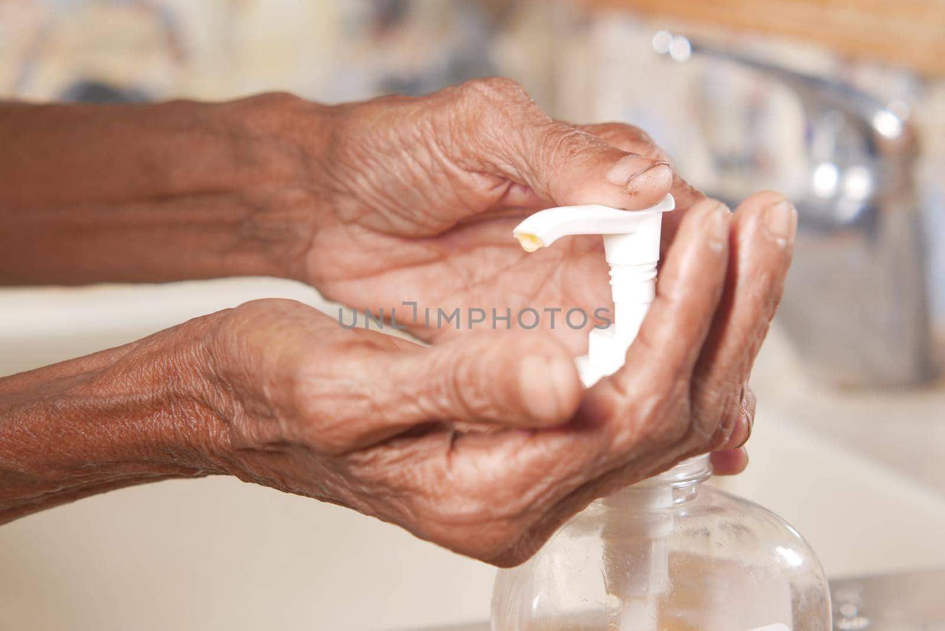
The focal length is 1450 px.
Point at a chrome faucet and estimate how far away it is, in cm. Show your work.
Pixel: (843, 227)
Edges: (787, 68), (897, 383)
Apparent span = √((897 − 787)² + (383 − 68)²) = 334 px
Real span ≈ 13.8 cm
Distance from the camera = focal length × real span / apparent span = 1450 × 13.8 / 334 = 59.9 cm
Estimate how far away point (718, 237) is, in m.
0.316
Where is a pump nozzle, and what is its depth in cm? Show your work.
Pixel: (623, 268)
Edges: (598, 206), (622, 364)
Apparent span = √((622 − 598)² + (364 − 206)²) = 160 px
Real span ≈ 3.9 cm
Distance from the camera = focal length × real span / apparent span = 1450 × 3.9 / 160 = 35.3 cm
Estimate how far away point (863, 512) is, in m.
0.542
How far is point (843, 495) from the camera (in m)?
0.554
